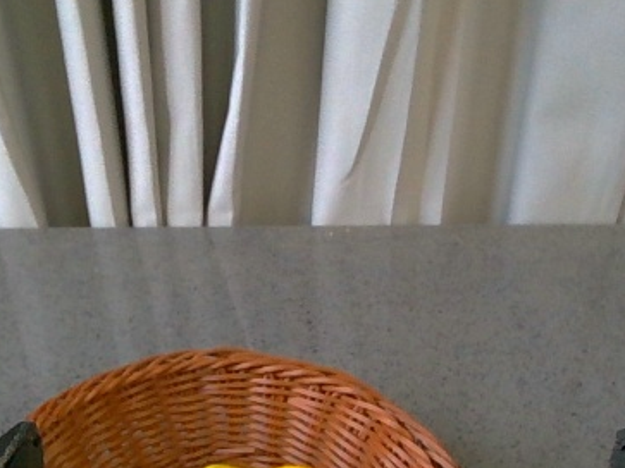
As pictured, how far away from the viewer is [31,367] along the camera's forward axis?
472mm

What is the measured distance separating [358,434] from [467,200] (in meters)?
0.364

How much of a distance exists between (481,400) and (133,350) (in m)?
0.247

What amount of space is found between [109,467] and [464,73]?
42.0cm

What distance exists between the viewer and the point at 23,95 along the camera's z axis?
0.621 metres

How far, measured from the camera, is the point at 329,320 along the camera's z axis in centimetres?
52.8

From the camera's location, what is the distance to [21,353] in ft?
1.593

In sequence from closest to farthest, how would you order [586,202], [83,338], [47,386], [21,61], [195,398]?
1. [195,398]
2. [47,386]
3. [83,338]
4. [21,61]
5. [586,202]

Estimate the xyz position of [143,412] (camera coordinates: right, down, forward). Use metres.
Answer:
(-0.093, 0.098, 0.367)

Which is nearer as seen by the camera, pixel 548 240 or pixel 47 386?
pixel 47 386

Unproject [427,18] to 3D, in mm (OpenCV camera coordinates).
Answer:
(87, -164, 545)

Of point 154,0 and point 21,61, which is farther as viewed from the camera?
point 21,61

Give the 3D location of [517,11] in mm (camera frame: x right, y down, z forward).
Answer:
(165, -179, 581)

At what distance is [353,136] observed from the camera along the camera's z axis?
0.597 metres

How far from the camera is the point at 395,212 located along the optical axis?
65.0cm

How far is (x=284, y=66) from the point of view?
59.4 cm

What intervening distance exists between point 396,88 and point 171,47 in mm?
188

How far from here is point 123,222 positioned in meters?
0.666

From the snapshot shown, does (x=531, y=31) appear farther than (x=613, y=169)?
No

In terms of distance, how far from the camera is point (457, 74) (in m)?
0.587

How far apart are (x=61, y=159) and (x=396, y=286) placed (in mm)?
344

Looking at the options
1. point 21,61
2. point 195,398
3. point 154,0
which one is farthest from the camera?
point 21,61

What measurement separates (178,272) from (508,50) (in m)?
0.337
